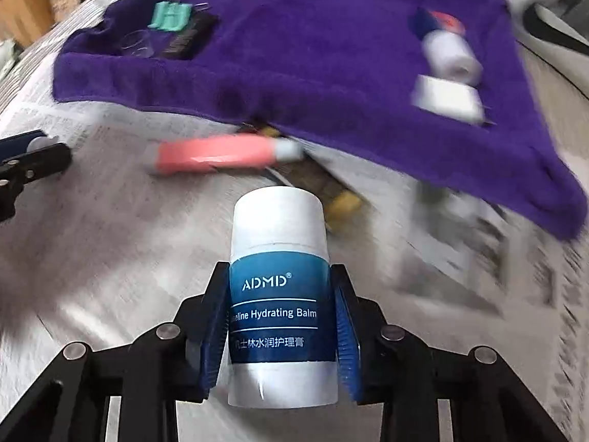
The width of the blue-and-white balm tube at [281, 311] is 3.3cm.
